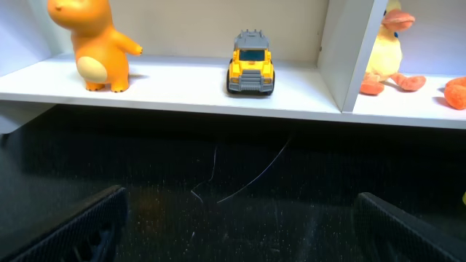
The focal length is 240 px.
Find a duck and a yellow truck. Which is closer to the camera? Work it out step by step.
Duck: at (390, 50), depth ≈ 32.0 cm
Yellow truck: at (250, 65), depth ≈ 29.0 cm
Comparison: 29.0 < 32.0
Closer: yellow truck
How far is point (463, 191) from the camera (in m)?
0.30
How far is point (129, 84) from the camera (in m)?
0.36
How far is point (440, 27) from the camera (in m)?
0.36
